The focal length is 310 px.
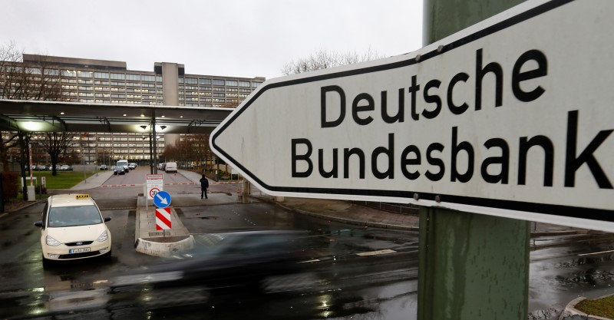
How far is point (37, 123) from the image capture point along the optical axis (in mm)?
18281

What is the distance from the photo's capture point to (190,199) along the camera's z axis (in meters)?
23.3

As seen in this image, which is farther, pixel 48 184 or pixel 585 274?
pixel 48 184

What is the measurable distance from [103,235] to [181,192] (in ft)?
60.5

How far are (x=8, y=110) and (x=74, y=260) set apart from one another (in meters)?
11.1

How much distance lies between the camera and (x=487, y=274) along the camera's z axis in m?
1.06

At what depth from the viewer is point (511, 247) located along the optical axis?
1074mm

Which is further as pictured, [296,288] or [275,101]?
[296,288]

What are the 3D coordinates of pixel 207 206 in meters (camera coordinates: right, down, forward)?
(-6.46, 2.99, 20.42)

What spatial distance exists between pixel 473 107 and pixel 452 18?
33cm

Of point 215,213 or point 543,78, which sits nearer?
point 543,78

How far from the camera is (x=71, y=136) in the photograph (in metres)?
43.4

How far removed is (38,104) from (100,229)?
893cm

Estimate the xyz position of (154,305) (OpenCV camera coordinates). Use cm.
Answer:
(-310, 297, 639)

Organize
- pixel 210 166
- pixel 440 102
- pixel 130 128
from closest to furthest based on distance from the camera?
pixel 440 102, pixel 130 128, pixel 210 166

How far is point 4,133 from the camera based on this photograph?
29688mm

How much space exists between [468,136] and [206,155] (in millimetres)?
55504

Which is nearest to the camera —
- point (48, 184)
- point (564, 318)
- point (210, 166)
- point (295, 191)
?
point (295, 191)

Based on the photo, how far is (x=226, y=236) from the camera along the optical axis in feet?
40.9

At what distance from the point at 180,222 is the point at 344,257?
8715 mm

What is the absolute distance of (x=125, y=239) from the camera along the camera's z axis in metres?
12.0

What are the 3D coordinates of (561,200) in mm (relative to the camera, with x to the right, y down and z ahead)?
(639, 102, 789)

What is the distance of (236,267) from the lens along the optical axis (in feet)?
29.0
